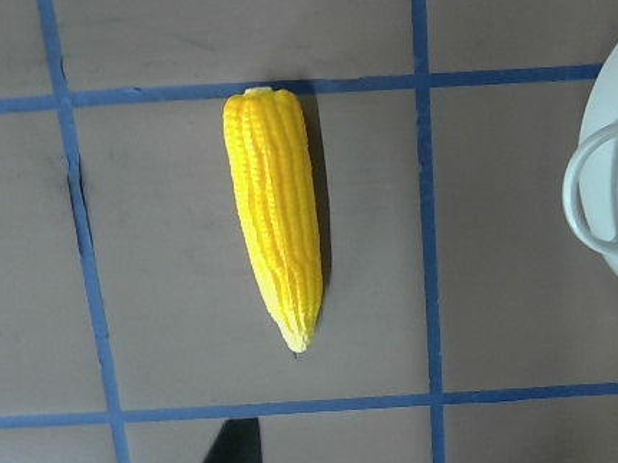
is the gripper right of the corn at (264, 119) yes
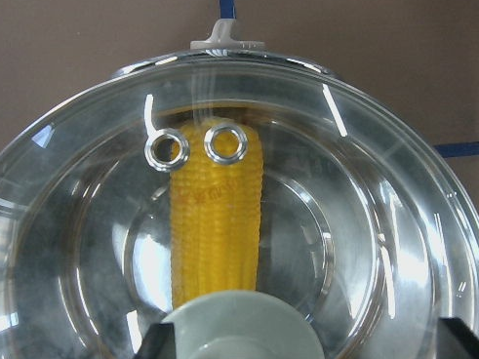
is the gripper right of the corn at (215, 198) yes
